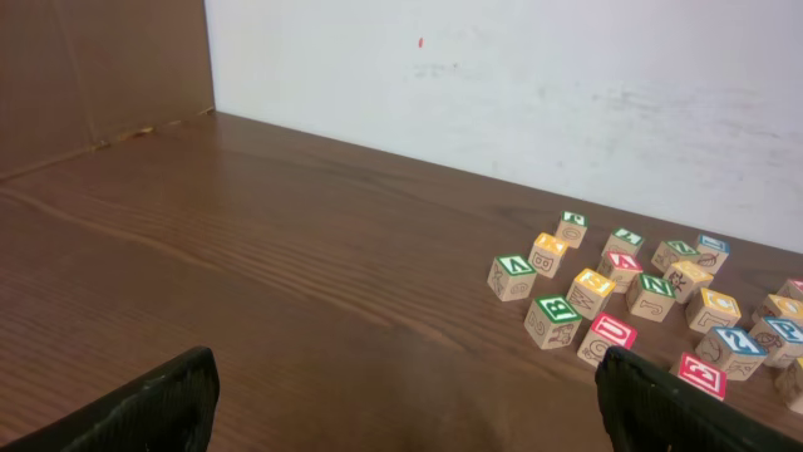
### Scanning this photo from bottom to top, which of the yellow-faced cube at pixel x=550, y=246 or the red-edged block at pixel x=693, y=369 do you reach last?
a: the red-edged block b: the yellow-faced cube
b

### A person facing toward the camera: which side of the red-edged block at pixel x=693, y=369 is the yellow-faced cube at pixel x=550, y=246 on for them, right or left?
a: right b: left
a

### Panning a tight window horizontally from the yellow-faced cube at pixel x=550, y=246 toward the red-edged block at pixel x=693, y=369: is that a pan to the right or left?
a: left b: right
b

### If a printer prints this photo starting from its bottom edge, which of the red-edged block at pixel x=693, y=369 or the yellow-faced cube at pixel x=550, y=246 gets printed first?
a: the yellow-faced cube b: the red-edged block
b

